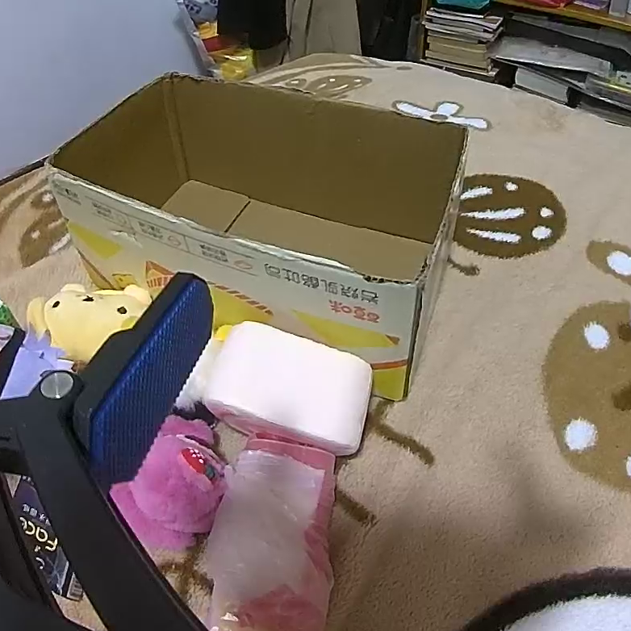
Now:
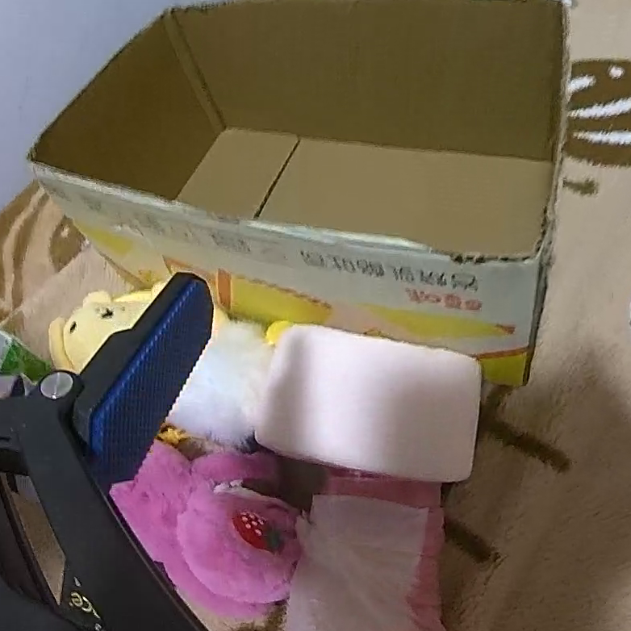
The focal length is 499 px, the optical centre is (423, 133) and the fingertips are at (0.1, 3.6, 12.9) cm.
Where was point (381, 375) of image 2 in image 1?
[302, 363]
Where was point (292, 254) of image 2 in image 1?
[258, 266]
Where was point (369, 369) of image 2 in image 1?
[294, 358]
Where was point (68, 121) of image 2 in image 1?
[80, 143]
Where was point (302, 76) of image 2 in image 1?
[263, 152]
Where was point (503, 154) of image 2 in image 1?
[405, 236]
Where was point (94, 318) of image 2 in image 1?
[76, 301]
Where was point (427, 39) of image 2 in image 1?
[364, 144]
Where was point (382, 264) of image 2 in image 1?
[318, 278]
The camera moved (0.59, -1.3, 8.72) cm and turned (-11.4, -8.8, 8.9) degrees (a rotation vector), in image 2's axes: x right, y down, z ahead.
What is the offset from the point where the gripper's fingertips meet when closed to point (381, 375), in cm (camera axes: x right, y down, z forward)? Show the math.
Same point in image 1: (302, 363)
Lens distortion: too large to triangulate
Depth by eye ≈ 16.1 cm
Right of the camera ≈ -1.5 cm
Down from the camera ≈ 8.5 cm
Offset = (right, down, depth) − fingertips = (-1.5, 8.5, 16.1) − (0.1, 3.6, 12.9) = (-1.6, 4.9, 3.2) cm
Between the fingers? no
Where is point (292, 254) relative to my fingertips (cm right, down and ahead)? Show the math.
Same point in image 1: (258, 266)
Lens distortion: too large to triangulate
Depth by eye ≈ 15.2 cm
Right of the camera ≈ -4.2 cm
Down from the camera ≈ 3.9 cm
Offset = (right, down, depth) − fingertips = (-4.2, 3.9, 15.2) − (0.1, 3.6, 12.9) = (-4.3, 0.3, 2.3) cm
Between the fingers? no
